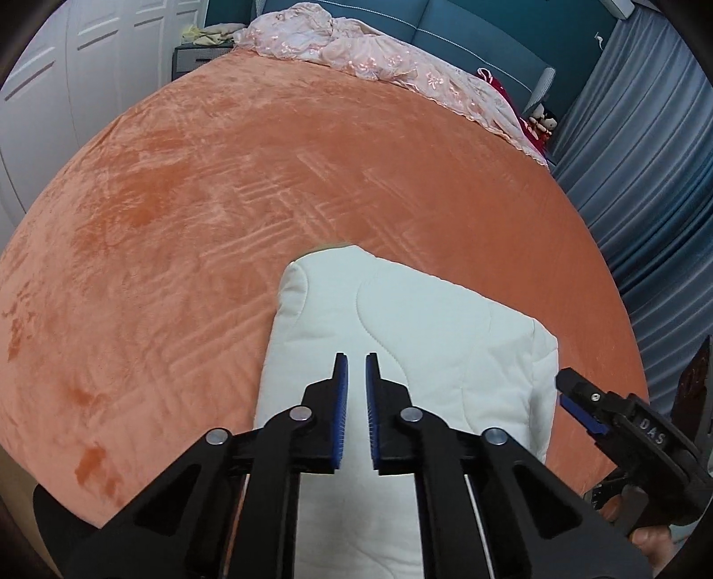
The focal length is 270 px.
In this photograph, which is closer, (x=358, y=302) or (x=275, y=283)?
(x=358, y=302)

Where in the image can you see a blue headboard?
(468, 40)

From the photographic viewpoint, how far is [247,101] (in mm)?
532

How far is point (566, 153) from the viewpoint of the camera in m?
1.412

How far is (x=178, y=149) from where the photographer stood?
14.70 inches

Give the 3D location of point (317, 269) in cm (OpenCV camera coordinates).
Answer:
(-3.2, -1.8, 22.9)

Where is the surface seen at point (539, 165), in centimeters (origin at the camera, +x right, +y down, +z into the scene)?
(97.0, -66.0, 110.0)

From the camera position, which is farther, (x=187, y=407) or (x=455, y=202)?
(x=455, y=202)

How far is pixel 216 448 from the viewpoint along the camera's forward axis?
6.1cm

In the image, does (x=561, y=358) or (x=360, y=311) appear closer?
(x=360, y=311)

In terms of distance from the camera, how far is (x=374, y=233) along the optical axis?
1.332 ft

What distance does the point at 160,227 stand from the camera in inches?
11.39

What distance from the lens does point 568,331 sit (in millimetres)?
445

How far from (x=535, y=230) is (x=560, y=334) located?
12.85 inches

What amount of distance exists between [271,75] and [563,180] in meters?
1.920

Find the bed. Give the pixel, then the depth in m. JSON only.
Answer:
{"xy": [187, 232], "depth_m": 0.301}

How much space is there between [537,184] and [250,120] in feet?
3.442

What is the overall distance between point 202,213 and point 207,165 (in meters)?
0.117

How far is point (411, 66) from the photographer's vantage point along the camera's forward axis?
933 mm
